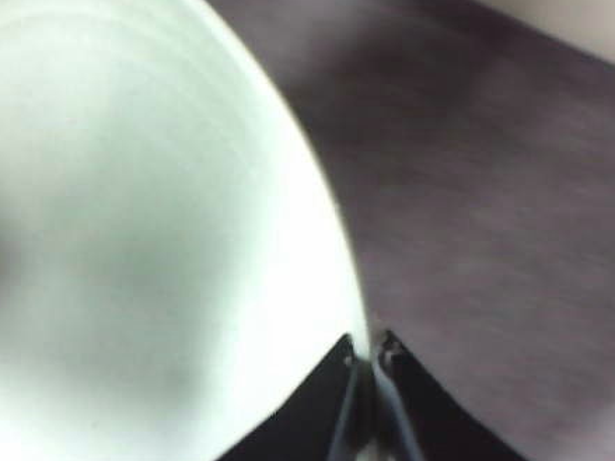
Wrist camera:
(1) Tell me how far into the scene the surface at x=482, y=352 sits, measured from the camera.
Solution: 228 mm
(2) In terms of distance from the camera, does the surface at x=381, y=451 exceed the surface at x=91, y=279? (yes/no)
Solution: no
(3) Is it the surface at x=482, y=329 or the surface at x=229, y=154 that's closer to the camera?
Solution: the surface at x=229, y=154
(4) Say the depth of the surface at x=126, y=56.
Solution: 165 mm
(5) the camera and the surface at x=23, y=331 less than 110 mm apart? (yes/no)
Solution: no
